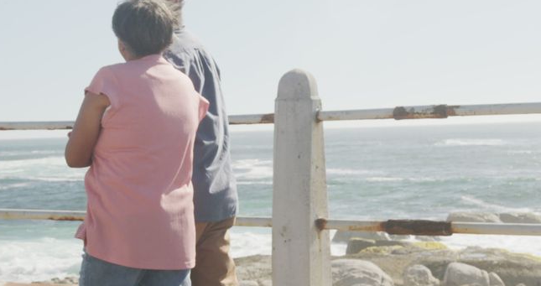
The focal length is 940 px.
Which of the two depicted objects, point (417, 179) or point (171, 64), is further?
point (417, 179)

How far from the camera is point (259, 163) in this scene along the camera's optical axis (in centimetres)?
6552

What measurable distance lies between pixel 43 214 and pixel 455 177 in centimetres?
4367

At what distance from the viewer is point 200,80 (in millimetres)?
3316

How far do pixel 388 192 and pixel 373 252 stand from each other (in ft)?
80.2

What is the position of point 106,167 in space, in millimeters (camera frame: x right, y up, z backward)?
(-517, -76, -2940)

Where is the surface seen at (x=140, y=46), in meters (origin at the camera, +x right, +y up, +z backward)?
(-0.41, 0.31, -2.99)

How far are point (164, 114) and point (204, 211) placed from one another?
525 millimetres

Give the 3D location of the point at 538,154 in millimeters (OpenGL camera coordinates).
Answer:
(18670, -833, -66642)

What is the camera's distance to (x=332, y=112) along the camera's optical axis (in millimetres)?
4299

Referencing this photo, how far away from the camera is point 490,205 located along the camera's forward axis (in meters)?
36.1

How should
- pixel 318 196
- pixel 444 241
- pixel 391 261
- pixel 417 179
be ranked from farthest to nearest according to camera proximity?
pixel 417 179
pixel 444 241
pixel 391 261
pixel 318 196

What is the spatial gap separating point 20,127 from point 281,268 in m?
1.71

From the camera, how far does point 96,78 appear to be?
291 centimetres

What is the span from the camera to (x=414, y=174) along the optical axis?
2010 inches

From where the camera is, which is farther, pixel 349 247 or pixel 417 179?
pixel 417 179

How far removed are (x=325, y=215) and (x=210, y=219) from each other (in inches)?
49.5

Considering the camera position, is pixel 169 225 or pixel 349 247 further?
pixel 349 247

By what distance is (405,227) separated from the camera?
4.15 m

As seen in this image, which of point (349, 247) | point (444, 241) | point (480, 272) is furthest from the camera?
point (444, 241)

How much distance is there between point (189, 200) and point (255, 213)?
98.4 ft

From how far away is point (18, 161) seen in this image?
6701 centimetres

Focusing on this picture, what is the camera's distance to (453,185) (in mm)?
42932
